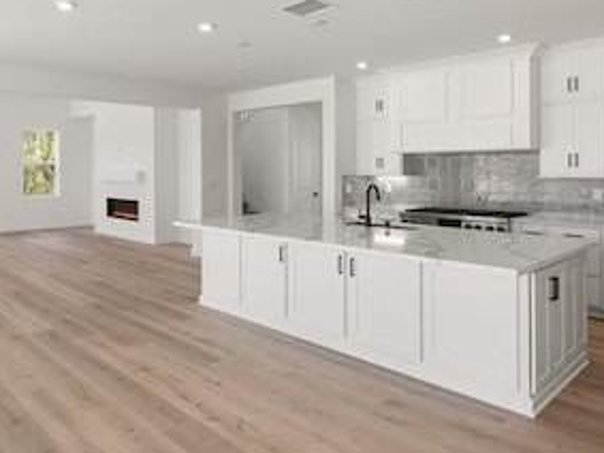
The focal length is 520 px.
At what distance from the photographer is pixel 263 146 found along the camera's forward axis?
10.6m

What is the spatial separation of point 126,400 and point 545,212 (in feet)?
16.0

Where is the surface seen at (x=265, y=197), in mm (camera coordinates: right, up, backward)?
(-844, 636, -10713)

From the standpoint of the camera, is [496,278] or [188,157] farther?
[188,157]

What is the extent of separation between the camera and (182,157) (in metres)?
8.83

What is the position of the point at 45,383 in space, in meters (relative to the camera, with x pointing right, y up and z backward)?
(-1.61, -0.97, -3.12)

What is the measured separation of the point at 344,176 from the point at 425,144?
1195 mm

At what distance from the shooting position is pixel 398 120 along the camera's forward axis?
21.1 feet

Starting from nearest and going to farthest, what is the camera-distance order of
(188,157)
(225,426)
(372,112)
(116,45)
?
1. (225,426)
2. (116,45)
3. (372,112)
4. (188,157)

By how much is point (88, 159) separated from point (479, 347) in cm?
989

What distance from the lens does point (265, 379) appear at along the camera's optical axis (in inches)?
134

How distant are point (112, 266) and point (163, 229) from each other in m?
2.09

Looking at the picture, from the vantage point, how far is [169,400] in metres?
3.02

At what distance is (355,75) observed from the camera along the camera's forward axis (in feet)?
23.0

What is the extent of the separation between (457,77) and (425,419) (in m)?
4.08

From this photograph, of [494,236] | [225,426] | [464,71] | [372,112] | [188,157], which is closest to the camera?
[225,426]

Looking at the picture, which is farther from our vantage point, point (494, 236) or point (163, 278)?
point (163, 278)

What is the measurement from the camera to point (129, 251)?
807 centimetres

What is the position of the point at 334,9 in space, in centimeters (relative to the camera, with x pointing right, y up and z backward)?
(22, 170, -402)

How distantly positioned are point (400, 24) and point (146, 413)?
3.65 m

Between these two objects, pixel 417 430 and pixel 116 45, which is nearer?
pixel 417 430

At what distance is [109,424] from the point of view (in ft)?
8.89

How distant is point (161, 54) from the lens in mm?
5273
